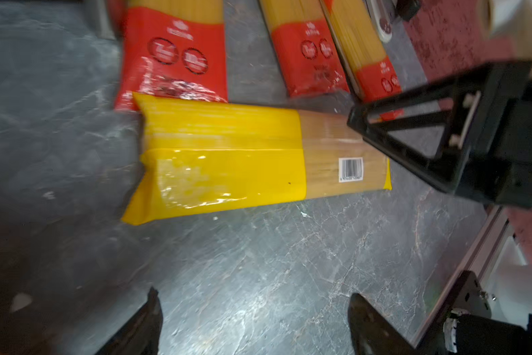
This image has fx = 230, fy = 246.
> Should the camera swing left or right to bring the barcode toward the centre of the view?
Right
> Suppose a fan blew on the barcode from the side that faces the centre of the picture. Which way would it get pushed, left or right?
Right
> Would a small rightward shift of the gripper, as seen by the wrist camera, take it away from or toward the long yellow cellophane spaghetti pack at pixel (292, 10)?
Toward
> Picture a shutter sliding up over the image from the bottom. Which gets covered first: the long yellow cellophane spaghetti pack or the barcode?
The barcode
